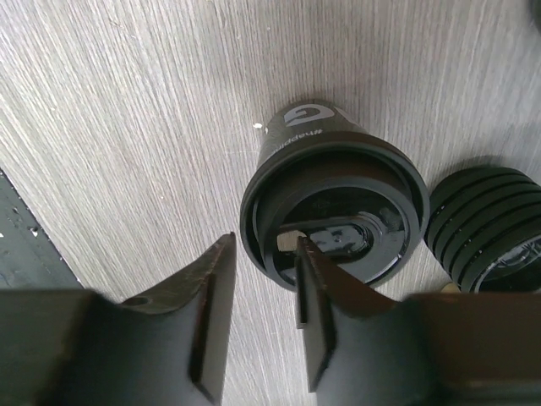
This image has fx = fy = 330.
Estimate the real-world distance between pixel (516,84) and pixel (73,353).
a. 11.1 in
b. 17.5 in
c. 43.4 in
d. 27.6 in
a.
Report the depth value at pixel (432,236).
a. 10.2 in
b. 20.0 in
a.
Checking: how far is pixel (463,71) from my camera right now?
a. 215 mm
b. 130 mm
a.
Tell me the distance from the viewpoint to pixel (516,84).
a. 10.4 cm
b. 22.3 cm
b.
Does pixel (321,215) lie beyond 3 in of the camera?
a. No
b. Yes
b.
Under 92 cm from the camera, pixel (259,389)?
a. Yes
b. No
a.
